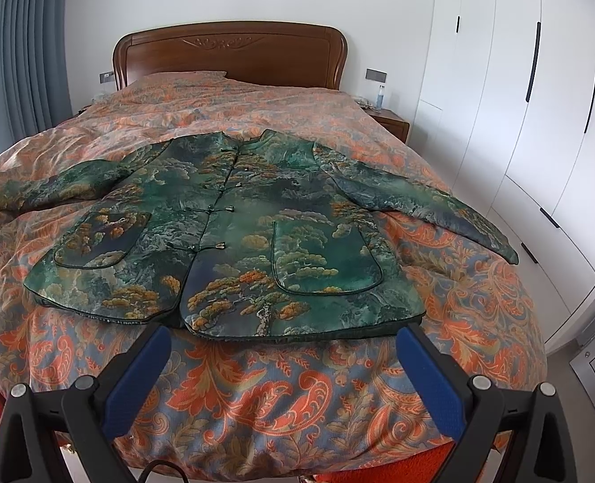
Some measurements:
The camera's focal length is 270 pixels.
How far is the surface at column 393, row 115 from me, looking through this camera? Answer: 1938 mm
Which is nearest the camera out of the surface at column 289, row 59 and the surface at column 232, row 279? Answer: the surface at column 232, row 279
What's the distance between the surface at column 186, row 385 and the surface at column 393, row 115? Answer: 2241 mm
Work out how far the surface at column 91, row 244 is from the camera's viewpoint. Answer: 320 mm
